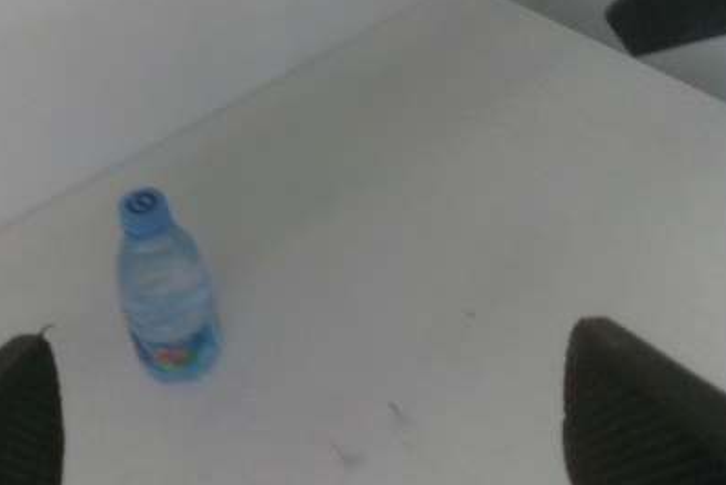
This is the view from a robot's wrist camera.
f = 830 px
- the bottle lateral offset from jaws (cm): 8.2 left
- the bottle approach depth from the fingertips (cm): 37.6
